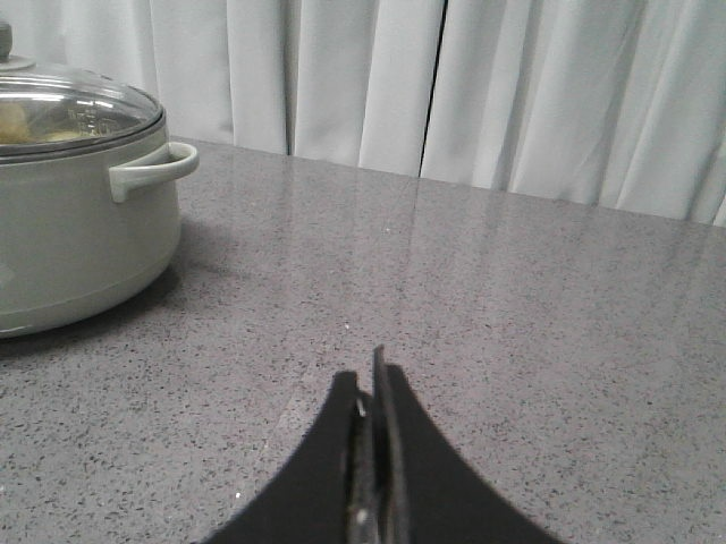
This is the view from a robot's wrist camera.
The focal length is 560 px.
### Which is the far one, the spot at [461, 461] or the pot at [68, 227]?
pot at [68, 227]

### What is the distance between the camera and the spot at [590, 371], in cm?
42.1

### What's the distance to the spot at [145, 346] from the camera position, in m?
0.399

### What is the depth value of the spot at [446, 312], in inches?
18.8

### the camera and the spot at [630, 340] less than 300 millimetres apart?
no

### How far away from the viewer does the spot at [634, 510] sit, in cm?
31.1

